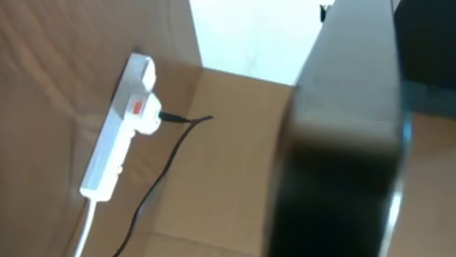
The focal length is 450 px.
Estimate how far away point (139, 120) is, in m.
0.582
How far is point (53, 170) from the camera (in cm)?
48.1
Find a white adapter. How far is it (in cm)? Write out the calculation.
Location: (134, 111)
Edge pixels: (101, 202), (154, 65)
Span in the image = √((154 - 101)² + (202 - 65)²) = 147 px
True span ≈ 20.0 cm
Distance from the camera = focal length × true span / span in the image = 450 × 20.0 / 147 = 61.2 cm
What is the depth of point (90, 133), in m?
0.553
